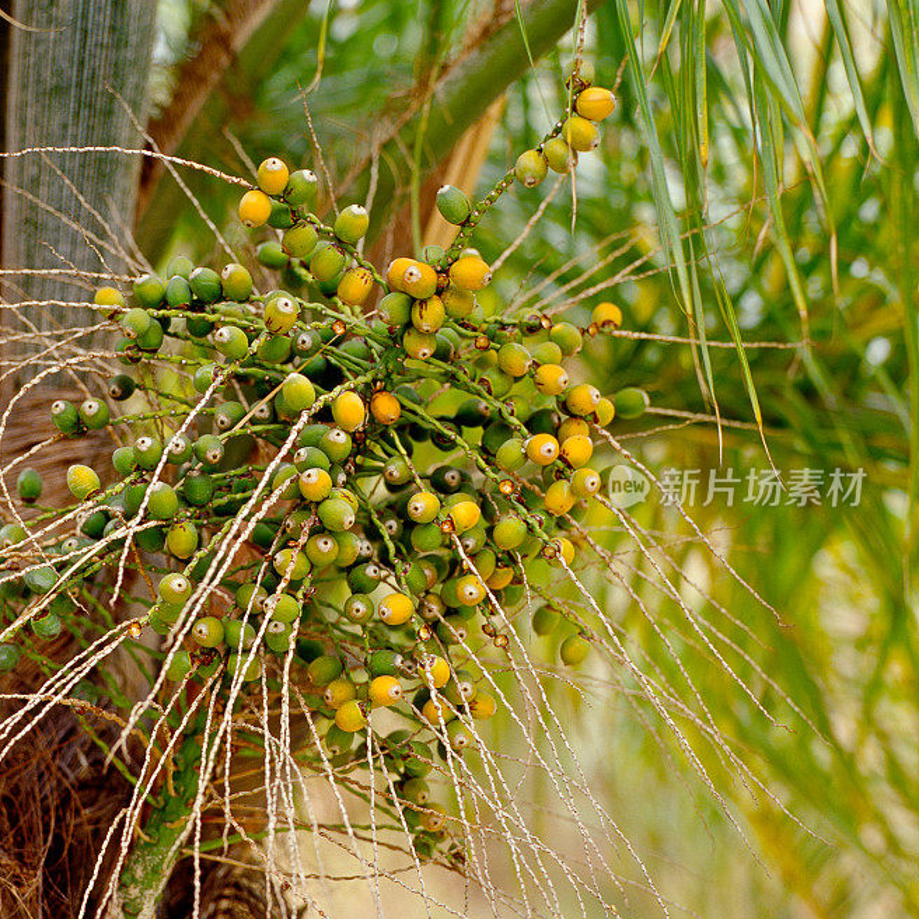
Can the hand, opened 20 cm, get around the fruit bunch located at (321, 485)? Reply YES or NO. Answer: NO
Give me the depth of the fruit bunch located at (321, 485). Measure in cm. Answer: roughly 81.8 cm
